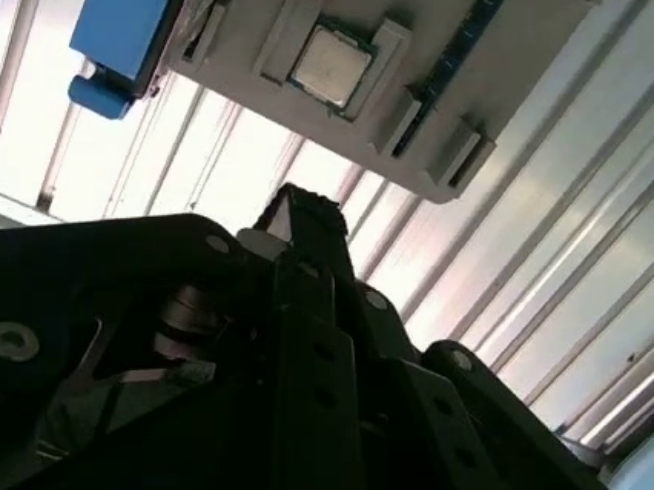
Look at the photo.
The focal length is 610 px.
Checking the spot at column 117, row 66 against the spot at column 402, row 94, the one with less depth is the spot at column 117, row 66.
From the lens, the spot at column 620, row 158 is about 367 millimeters away.
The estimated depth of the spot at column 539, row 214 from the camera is 381 millimeters.
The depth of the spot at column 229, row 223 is 372 millimeters.
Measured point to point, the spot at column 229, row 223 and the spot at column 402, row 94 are 127 millimeters apart.
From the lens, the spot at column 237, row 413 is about 82 millimeters away.
